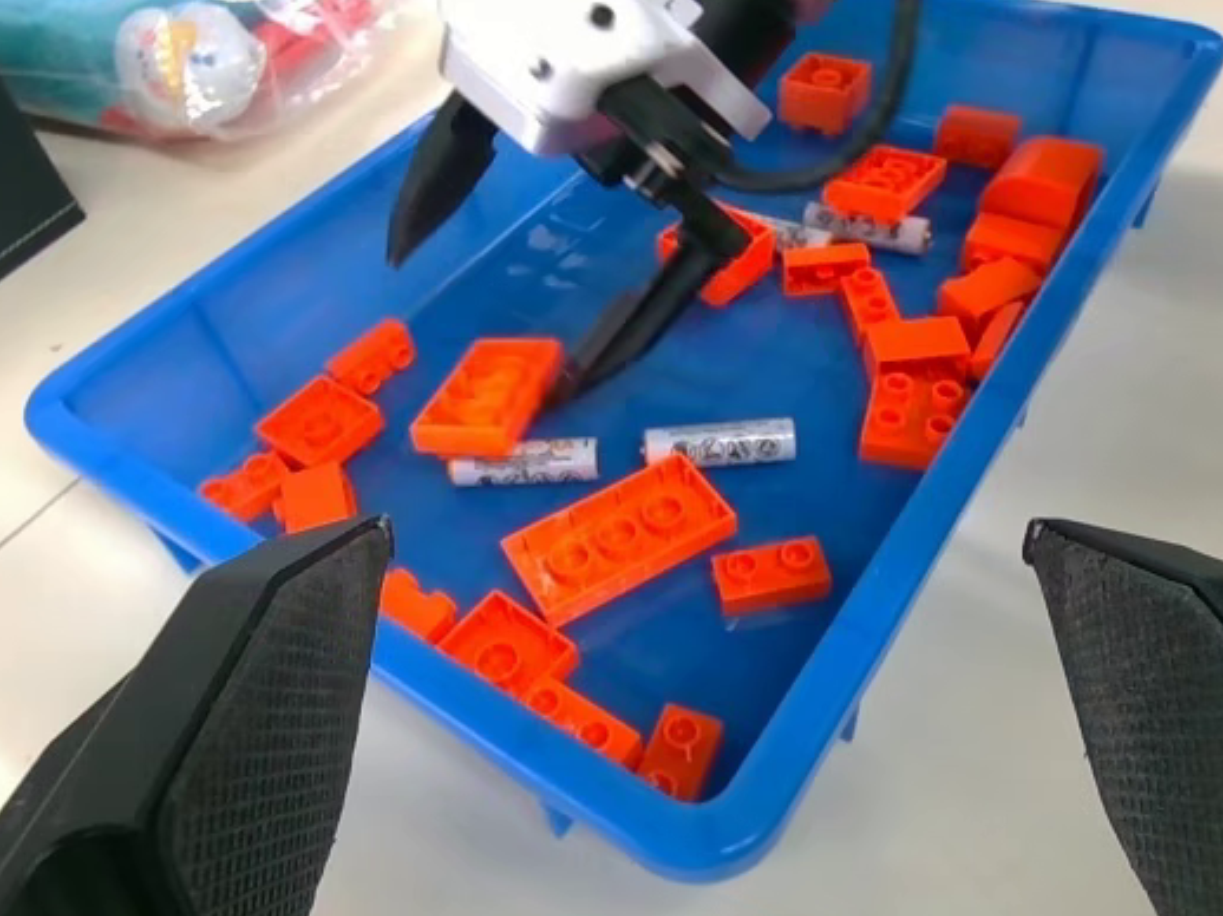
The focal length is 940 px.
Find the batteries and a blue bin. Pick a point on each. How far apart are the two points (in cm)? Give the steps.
Batteries: pixel (721, 442), depth ≈ 27.8 cm
Blue bin: pixel (1099, 126), depth ≈ 35.9 cm
Difference across the image ≈ 20.0 cm
Depth difference = 35.9 - 27.8 = 8.1 cm
Straight-line distance = √(difference across the image² + depth difference²) = √(20.0² + 8.1²) = 21.6 cm
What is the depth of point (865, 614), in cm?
18.6
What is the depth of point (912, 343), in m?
0.296
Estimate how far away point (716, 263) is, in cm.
26.1
